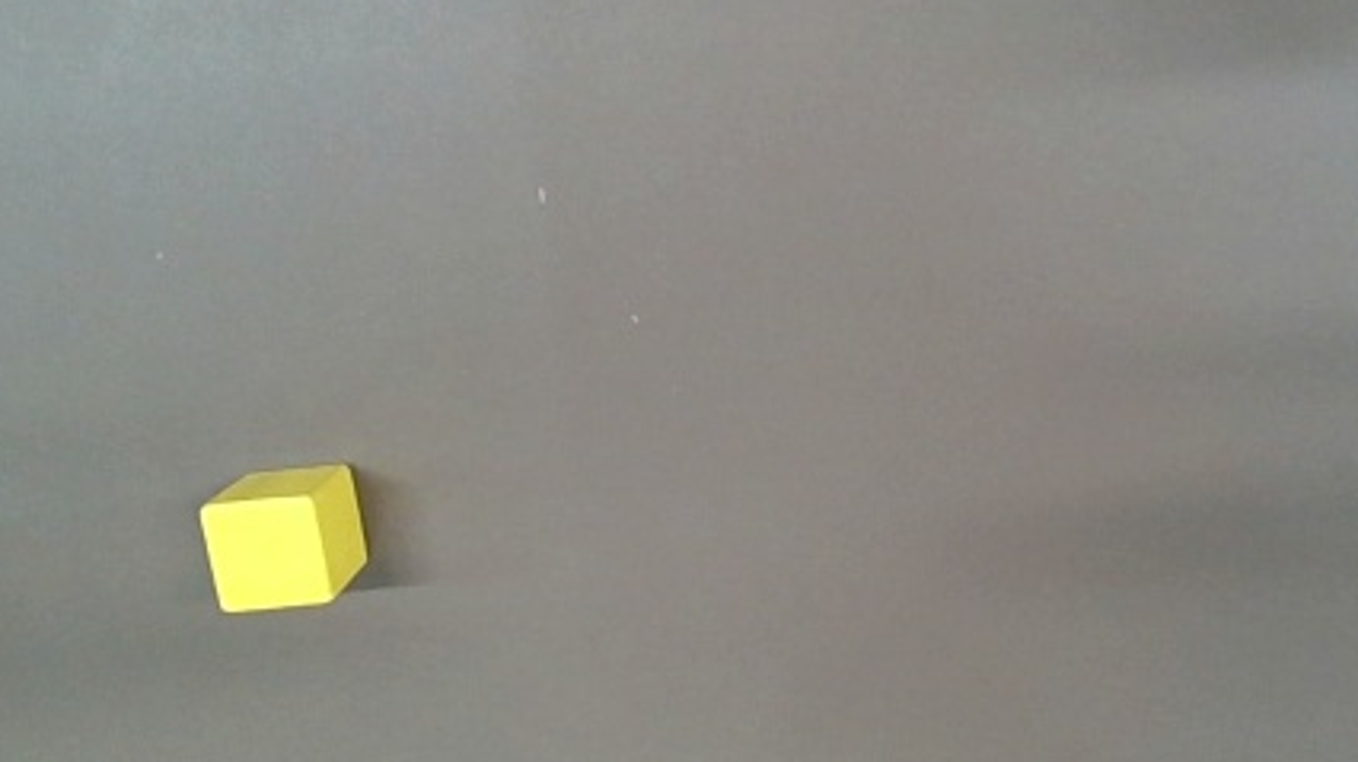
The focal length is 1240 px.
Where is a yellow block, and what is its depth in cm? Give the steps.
Location: (288, 546)
Edge pixels: (207, 548), (362, 529)
Apparent size = √((362 − 207)² + (548 − 529)²) = 156 px
Real size ≈ 6.4 cm
Depth = focal length × real size / apparent size = 1240 × 6.4 / 156 = 50.9 cm
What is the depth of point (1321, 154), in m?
0.536
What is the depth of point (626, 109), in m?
0.532
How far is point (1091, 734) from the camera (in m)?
0.593
